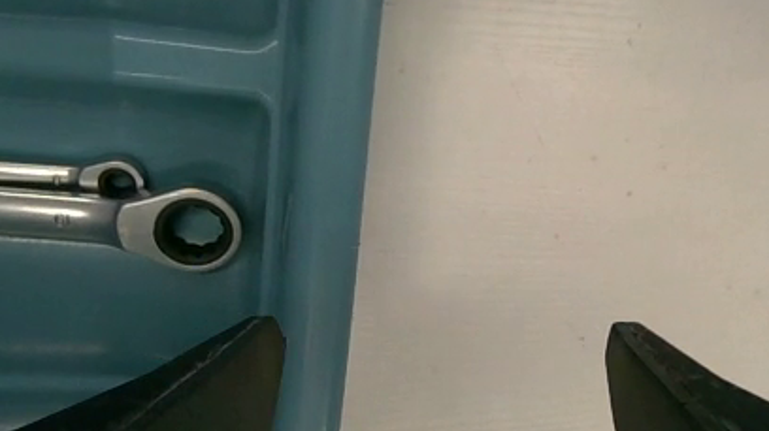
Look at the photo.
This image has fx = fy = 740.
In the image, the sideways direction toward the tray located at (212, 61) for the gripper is left.
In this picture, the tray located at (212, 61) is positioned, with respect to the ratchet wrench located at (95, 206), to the right.
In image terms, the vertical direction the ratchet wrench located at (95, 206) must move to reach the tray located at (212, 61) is up.
